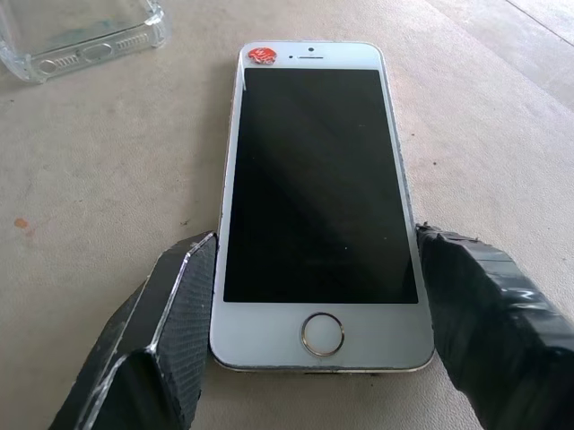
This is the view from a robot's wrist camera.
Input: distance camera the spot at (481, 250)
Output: 3.0 in
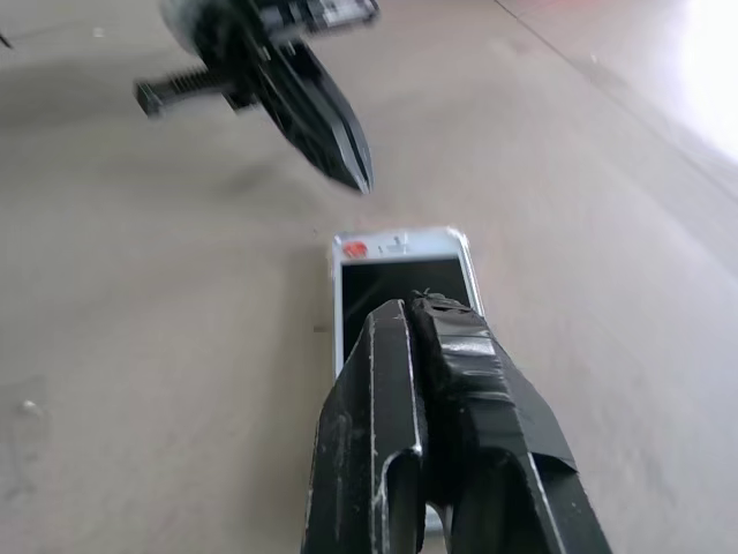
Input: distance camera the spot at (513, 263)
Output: 7.9 in
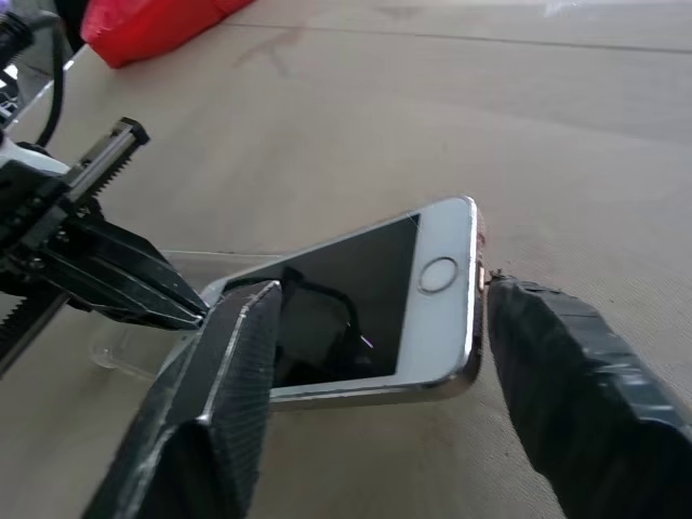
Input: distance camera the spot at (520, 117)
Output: 6.0 in
